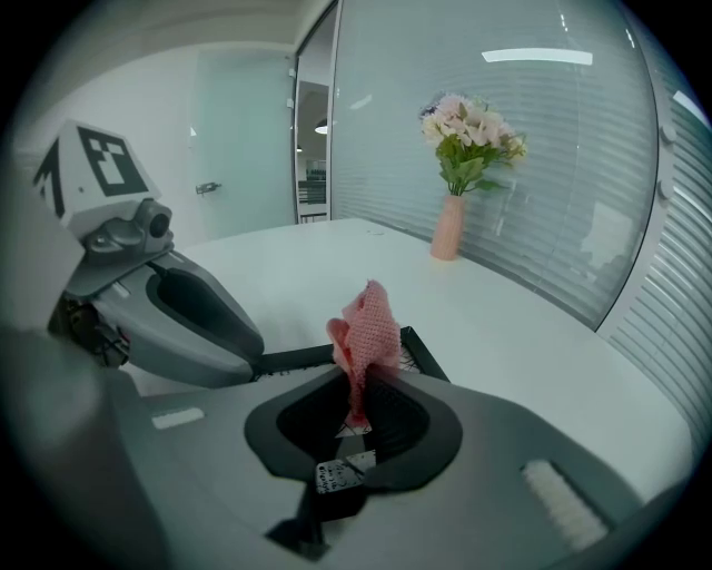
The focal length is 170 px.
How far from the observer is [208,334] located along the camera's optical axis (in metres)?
0.076

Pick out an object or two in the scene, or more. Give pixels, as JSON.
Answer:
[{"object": "pink mesh cloth", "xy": [366, 328]}]

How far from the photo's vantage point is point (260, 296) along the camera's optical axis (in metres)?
0.198

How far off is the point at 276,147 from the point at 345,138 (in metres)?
1.085

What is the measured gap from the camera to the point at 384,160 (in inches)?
18.96

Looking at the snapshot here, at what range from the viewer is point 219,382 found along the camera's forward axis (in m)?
0.072

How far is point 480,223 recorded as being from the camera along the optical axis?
312mm

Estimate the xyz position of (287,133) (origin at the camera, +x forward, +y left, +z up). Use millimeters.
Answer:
(1178, 640, 1371)

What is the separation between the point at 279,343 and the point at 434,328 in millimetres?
154

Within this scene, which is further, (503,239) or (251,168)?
(251,168)

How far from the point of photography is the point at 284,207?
149.6 centimetres

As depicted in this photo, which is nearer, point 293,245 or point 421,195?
point 293,245

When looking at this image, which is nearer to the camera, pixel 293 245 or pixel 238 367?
pixel 238 367

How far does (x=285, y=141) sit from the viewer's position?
3.968 ft

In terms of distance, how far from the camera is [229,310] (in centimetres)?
11.2

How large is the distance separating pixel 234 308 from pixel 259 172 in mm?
1684

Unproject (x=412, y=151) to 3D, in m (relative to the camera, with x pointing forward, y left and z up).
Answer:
(0.390, -0.154, 0.365)

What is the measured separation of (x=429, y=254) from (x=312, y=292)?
259 millimetres
